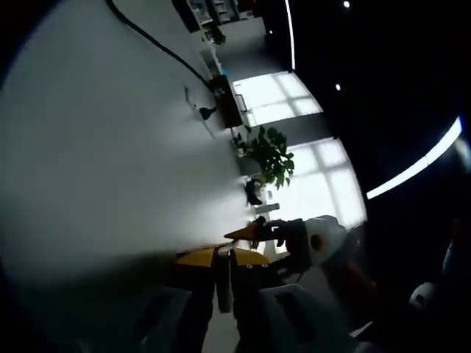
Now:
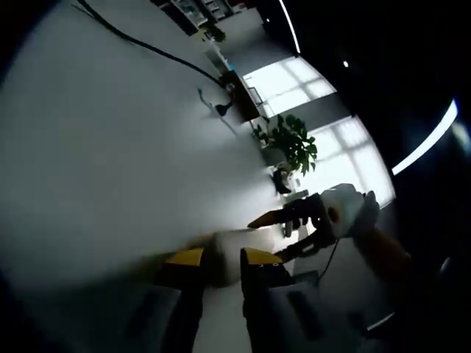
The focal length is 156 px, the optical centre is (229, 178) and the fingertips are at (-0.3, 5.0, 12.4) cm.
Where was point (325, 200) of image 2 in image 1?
[310, 227]
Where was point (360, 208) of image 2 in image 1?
[342, 241]
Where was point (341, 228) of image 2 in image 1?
[321, 257]
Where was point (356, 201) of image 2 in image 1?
[339, 234]
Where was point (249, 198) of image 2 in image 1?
[220, 207]
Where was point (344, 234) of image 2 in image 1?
[321, 263]
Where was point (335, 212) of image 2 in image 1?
[318, 240]
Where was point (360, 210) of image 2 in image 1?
[342, 243]
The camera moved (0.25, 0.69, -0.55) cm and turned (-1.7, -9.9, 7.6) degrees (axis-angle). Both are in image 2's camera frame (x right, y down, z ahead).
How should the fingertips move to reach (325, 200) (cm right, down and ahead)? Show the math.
In image 1: (310, 227)
Lens distortion: too large to triangulate
Depth by eye ≈ 19.0 cm
Right of the camera ≈ 13.8 cm
Down from the camera ≈ 3.2 cm
Offset = (right, down, depth) - fingertips = (13.8, 3.2, 19.0) - (-0.3, 5.0, 12.4) = (14.1, -1.8, 6.6) cm
Between the fingers? no
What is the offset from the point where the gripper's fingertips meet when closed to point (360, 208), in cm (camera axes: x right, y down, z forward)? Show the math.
In image 1: (342, 241)
Lens distortion: too large to triangulate
Depth by eye ≈ 14.5 cm
Right of the camera ≈ 16.9 cm
Down from the camera ≈ 3.9 cm
Offset = (right, down, depth) - fingertips = (16.9, 3.9, 14.5) - (-0.3, 5.0, 12.4) = (17.2, -1.1, 2.1) cm
Between the fingers? no
